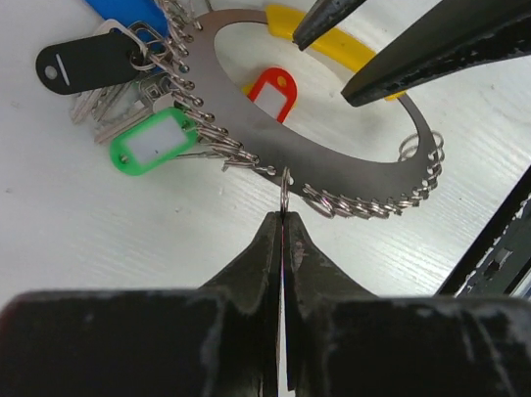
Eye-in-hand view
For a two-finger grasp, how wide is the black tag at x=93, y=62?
~22 mm
